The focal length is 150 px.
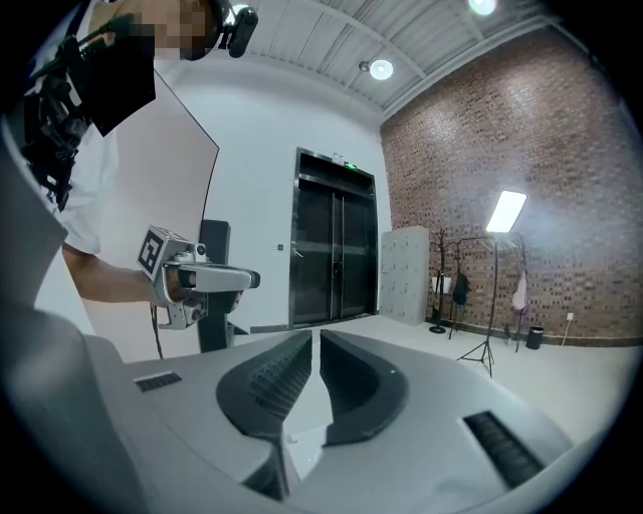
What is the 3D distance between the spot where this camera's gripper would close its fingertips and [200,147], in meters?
1.058

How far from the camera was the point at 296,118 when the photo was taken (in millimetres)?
2504

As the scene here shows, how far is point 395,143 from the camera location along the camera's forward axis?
10.546ft

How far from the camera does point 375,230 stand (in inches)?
125.52

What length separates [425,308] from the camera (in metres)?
2.471

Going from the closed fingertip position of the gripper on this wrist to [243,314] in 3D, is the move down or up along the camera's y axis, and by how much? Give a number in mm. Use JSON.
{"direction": "down", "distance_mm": 838}

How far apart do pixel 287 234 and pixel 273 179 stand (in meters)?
0.963

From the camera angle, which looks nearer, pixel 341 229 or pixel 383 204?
pixel 341 229

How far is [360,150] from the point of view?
3185 mm

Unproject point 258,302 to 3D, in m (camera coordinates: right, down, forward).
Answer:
(-0.866, 0.726, 2.145)

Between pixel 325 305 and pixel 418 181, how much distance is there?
3314 millimetres

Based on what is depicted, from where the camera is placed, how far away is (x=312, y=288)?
8.839 feet

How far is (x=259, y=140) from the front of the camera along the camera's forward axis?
2199mm

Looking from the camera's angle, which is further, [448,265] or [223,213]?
[448,265]

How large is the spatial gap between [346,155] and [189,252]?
3665 mm

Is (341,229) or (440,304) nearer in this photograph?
(440,304)

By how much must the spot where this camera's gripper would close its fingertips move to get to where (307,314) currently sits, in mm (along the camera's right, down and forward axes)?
(-145, 1038, 2525)

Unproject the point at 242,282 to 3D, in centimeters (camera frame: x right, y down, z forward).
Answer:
(-9.2, 3.5, 17.6)

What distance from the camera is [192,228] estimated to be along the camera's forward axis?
0.678 m

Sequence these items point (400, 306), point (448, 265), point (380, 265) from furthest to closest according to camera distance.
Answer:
point (380, 265), point (400, 306), point (448, 265)

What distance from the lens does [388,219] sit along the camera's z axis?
134.24 inches

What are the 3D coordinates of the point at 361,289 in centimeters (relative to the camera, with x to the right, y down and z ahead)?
(98.0, 76.8, 318.9)

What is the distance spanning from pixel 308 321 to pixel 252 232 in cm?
181.7

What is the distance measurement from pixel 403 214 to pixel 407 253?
3.530 feet

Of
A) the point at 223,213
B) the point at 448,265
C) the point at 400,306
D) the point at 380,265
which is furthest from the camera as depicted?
the point at 380,265

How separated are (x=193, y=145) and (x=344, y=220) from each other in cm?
278.9

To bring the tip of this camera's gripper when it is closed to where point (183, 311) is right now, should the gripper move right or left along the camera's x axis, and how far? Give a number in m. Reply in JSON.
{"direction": "left", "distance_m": 0.180}
